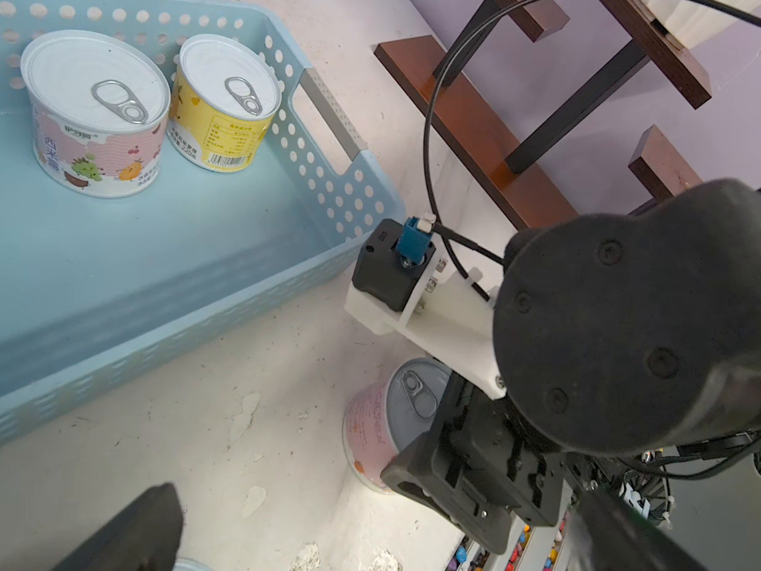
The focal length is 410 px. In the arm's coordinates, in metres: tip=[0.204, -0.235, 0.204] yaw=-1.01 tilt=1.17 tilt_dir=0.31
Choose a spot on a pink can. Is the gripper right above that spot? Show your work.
Pink can: at (379, 417)
Going straight down, the gripper lands at: (208, 564)
Offset right in the image ≈ 0.075 m
Offset up in the image ≈ 0.072 m
Image right, in the arm's axes = (cos(yaw), sin(yaw)) = (cos(-1.01), sin(-1.01)) = (0.532, -0.847)
Image up, in the arm's axes = (-sin(yaw), cos(yaw)) = (0.847, 0.532)
Move = offset right * image right + offset up * image up = 0.075 * (0.532, -0.847) + 0.072 * (0.847, 0.532) = (0.101, -0.025) m
Goal = tip + move = (0.204, -0.235) + (0.101, -0.025) = (0.305, -0.260) m
Distance to move = sqrt(0.101^2 + (-0.025)^2) = 0.104 m
Lined up (within 0.02 m)? 0.104 >= 0.02, so no
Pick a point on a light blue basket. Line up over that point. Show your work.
Light blue basket: at (26, 244)
Going straight down, the gripper lands at: (208, 564)
Offset right in the image ≈ -0.142 m
Offset up in the image ≈ 0.146 m
Image right, in the arm's axes = (cos(yaw), sin(yaw)) = (cos(-1.01), sin(-1.01)) = (0.532, -0.847)
Image up, in the arm's axes = (-sin(yaw), cos(yaw)) = (0.847, 0.532)
Move = offset right * image right + offset up * image up = -0.142 * (0.532, -0.847) + 0.146 * (0.847, 0.532) = (0.048, 0.198) m
Goal = tip + move = (0.204, -0.235) + (0.048, 0.198) = (0.252, -0.037) m
Distance to move = sqrt(0.048^2 + 0.198^2) = 0.204 m
Already lined up (within 0.02 m)? 0.204 >= 0.02, so no
